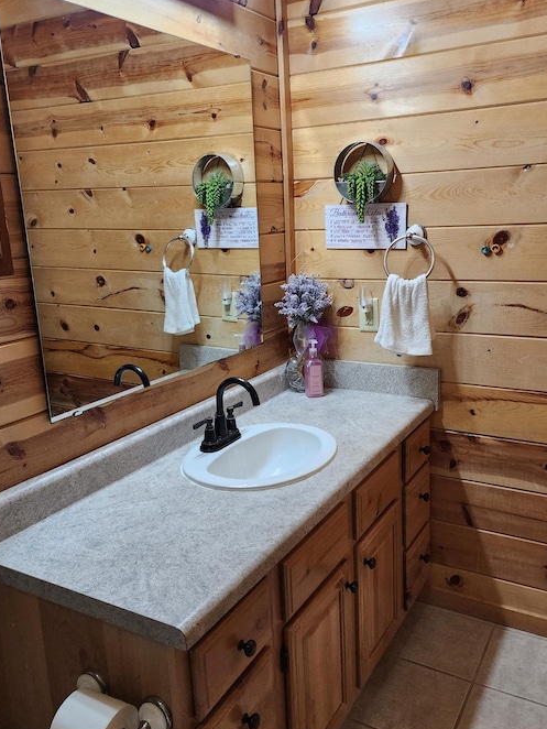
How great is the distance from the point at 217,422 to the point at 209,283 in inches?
16.8

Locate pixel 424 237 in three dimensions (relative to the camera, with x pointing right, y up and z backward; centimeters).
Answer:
(48, 40, -188)

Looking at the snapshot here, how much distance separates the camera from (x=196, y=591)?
1039 mm

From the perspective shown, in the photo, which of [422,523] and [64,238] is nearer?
[64,238]

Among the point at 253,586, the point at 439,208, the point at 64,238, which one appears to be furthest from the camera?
the point at 439,208

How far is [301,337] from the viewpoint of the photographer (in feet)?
6.72

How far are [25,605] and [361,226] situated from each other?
1.44 m

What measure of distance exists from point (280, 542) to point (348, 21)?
1.60m

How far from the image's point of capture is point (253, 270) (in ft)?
6.40

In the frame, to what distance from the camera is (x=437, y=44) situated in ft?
5.73

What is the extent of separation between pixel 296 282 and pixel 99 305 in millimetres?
755

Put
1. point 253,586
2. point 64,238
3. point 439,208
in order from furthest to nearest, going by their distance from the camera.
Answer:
point 439,208 > point 64,238 > point 253,586

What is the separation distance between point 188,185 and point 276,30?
0.72m

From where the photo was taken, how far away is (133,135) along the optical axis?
1519mm

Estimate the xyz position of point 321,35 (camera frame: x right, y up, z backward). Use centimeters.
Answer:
(16, 107, -192)

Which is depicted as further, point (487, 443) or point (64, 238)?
point (487, 443)

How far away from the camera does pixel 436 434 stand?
6.68ft

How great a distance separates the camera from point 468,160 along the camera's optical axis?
177cm

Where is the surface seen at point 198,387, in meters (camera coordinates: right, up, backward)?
(-0.22, -0.06, -1.77)

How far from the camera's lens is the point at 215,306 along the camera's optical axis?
182 centimetres

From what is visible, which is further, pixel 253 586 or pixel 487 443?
pixel 487 443

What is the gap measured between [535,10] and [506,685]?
1.95 meters

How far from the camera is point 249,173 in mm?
1891
